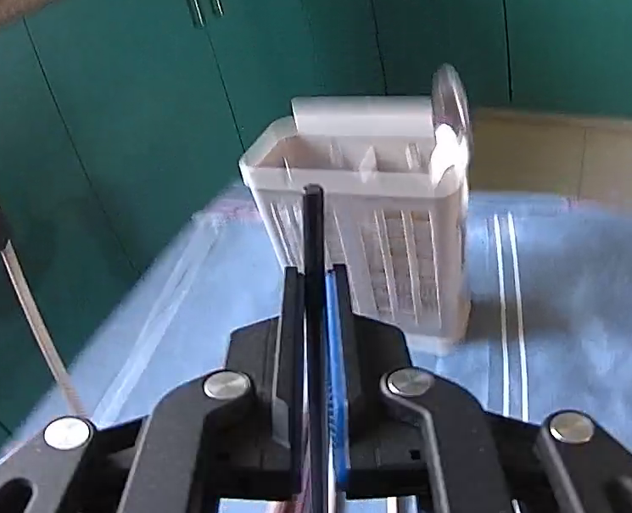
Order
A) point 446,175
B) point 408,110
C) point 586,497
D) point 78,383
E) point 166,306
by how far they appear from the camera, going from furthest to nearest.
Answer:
point 166,306, point 78,383, point 408,110, point 446,175, point 586,497

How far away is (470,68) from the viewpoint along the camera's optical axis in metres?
1.468

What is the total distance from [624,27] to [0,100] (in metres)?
1.458

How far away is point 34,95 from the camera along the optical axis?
645mm

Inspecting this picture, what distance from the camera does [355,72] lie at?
145.7 cm

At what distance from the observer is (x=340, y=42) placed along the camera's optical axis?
134.9 centimetres

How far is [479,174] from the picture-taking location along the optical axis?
1353mm

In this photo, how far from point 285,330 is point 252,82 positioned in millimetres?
1047

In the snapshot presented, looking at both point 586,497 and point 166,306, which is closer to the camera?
point 586,497

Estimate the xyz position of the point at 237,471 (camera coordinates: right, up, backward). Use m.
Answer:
(-0.011, -0.033, -0.073)

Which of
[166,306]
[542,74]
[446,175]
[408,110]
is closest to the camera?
[446,175]

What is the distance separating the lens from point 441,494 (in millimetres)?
61

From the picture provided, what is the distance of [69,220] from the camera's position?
75.2 centimetres

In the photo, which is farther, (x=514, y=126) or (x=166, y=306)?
(x=514, y=126)

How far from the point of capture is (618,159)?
1.260 metres

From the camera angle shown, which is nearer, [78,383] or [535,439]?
[535,439]

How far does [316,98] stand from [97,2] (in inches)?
27.63

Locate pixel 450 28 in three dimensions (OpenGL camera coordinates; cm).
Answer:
(40.4, 66.5, -140.9)

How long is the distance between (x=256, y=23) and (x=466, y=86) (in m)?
0.774

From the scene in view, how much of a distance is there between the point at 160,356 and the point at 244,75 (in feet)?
2.477

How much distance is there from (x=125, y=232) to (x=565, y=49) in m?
1.246

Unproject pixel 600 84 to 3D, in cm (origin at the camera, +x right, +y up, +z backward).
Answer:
(83.5, 46.6, -130.0)

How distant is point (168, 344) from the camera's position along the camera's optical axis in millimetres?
453
